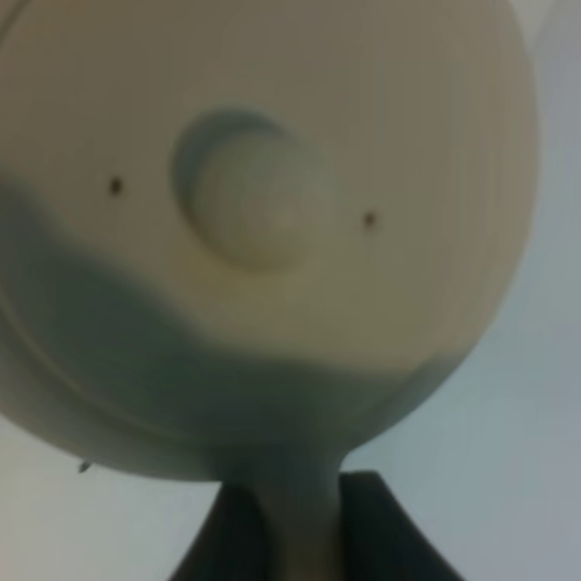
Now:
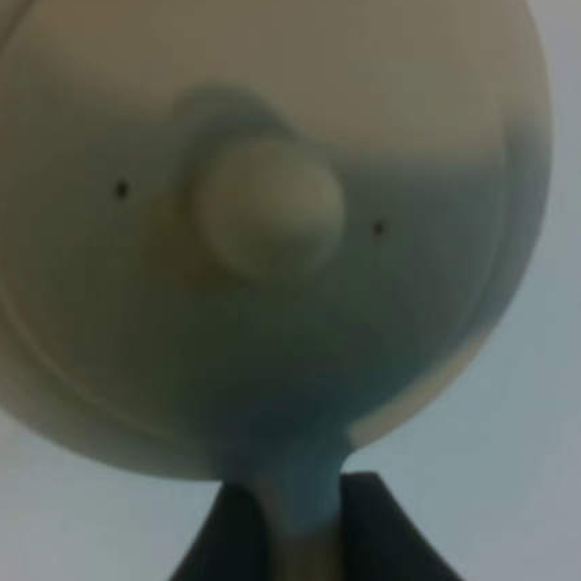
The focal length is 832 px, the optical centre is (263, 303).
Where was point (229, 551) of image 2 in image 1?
on the gripper
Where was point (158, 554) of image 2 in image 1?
out of view
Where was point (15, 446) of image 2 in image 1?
hidden
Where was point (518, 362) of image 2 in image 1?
out of view
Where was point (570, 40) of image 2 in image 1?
out of view
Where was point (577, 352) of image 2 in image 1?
out of view
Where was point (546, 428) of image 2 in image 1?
out of view
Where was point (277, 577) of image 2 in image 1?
on the gripper
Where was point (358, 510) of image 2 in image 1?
on the gripper
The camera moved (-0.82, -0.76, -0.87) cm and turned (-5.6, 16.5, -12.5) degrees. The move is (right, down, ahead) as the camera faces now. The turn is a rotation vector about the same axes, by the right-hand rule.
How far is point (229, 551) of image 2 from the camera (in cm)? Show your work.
In image 1: it moves with the camera, so can't triangulate
Depth: about 9.4 cm
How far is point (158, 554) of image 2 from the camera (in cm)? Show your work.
In image 1: out of view, so can't triangulate
Depth: about 49.5 cm
